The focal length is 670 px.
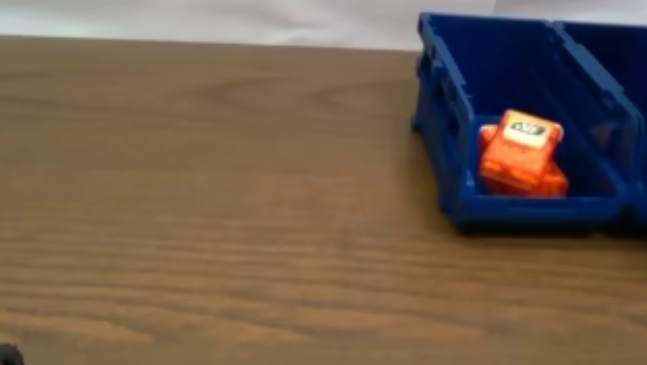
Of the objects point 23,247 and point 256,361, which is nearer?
point 256,361

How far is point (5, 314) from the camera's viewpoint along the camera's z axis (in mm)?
331

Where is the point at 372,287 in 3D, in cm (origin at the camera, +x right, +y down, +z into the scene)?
(2.6, 5.5, 36.1)

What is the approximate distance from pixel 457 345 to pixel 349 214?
113mm

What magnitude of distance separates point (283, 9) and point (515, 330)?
371mm

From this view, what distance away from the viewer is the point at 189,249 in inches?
14.84

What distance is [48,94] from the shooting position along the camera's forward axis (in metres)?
0.51

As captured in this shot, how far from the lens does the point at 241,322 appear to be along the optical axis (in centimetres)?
33.6

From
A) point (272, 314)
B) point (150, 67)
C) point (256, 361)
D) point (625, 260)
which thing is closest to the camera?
point (256, 361)

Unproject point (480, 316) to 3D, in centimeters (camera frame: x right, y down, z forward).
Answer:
(8.1, 6.8, 34.8)

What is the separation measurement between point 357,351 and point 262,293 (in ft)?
0.20

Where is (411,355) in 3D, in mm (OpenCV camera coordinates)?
(42, 82, 324)

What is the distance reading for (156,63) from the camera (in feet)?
1.88

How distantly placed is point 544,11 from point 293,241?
0.37 meters

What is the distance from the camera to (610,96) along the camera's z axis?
38.6 cm

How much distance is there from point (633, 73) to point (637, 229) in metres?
0.15

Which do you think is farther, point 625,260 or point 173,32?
point 173,32

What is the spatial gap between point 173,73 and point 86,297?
261mm

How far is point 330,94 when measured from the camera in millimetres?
544

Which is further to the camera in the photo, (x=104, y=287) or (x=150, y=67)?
(x=150, y=67)

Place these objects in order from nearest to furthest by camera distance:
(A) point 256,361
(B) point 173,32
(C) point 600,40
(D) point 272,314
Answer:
(A) point 256,361
(D) point 272,314
(C) point 600,40
(B) point 173,32

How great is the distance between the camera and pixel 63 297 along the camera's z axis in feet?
1.12

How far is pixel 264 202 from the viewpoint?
0.42m
